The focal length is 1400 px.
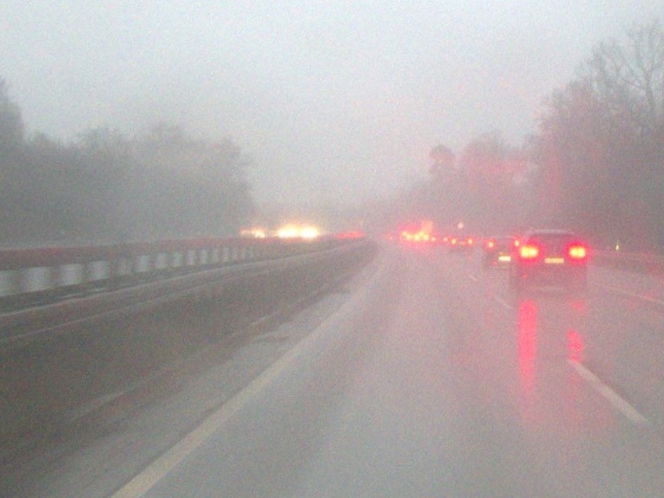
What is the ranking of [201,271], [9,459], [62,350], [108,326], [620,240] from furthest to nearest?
1. [620,240]
2. [201,271]
3. [108,326]
4. [62,350]
5. [9,459]

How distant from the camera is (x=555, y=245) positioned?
3479cm

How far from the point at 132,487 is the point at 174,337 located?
23.9 feet

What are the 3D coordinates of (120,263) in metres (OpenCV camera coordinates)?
(-2.59, 0.17, 17.72)

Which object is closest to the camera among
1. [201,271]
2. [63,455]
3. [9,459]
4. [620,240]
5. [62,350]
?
[9,459]

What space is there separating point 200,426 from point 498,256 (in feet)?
164

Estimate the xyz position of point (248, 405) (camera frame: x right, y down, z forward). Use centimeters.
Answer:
(-75, 135, 1285)

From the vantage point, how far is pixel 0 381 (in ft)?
33.3

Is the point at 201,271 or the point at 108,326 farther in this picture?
the point at 201,271

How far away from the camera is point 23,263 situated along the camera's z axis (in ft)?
44.3

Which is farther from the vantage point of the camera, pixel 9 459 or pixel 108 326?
pixel 108 326

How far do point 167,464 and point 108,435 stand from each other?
1552mm

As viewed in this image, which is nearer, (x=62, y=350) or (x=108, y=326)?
(x=62, y=350)

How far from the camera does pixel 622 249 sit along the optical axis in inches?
2729

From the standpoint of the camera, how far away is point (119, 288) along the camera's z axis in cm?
1783

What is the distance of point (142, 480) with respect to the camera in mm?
8837

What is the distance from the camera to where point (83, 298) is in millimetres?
16501

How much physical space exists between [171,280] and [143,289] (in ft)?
8.59

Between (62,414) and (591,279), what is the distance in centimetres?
2606

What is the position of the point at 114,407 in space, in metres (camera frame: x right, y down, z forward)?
(-1.81, 1.27, 12.06)

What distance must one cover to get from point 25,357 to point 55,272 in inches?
170

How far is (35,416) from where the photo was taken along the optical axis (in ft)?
31.3

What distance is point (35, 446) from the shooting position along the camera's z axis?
9533 millimetres
